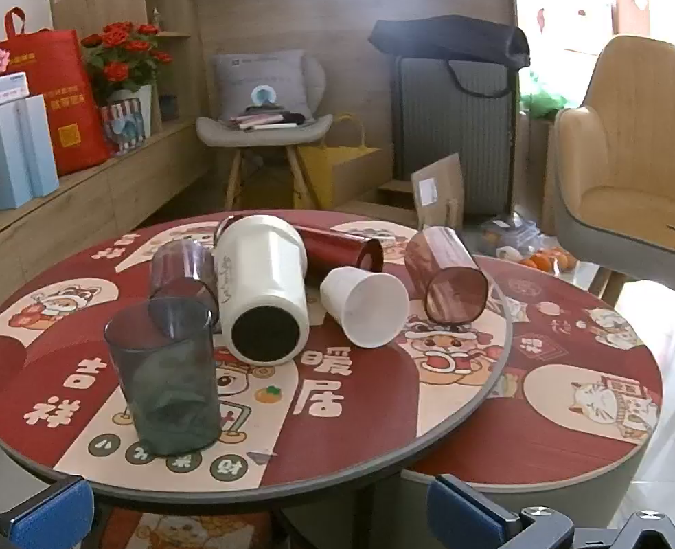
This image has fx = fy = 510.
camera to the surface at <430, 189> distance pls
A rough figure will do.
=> 1520 mm.
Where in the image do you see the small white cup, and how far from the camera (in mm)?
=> <367, 304>, 414 mm
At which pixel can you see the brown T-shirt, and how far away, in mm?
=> Not in the image.
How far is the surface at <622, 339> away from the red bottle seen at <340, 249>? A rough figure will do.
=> 359 mm.
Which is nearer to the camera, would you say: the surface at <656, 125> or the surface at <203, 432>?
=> The surface at <203, 432>.
